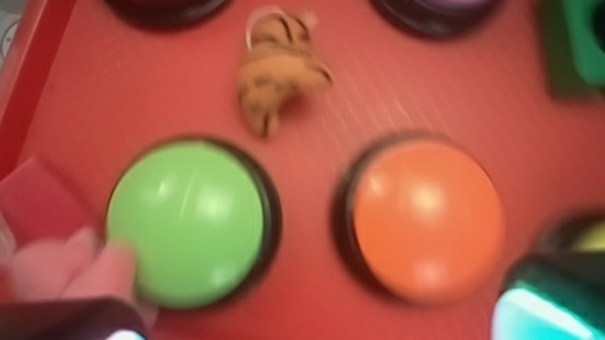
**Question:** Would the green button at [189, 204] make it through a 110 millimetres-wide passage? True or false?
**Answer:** True.

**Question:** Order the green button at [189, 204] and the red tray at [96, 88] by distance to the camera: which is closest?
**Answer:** The green button.

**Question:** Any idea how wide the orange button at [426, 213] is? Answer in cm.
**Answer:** 7.2 centimetres.

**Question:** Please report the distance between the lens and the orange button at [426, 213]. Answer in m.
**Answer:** 0.215 metres.

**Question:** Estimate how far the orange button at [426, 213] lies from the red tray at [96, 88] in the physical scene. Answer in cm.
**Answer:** 18.4 centimetres.

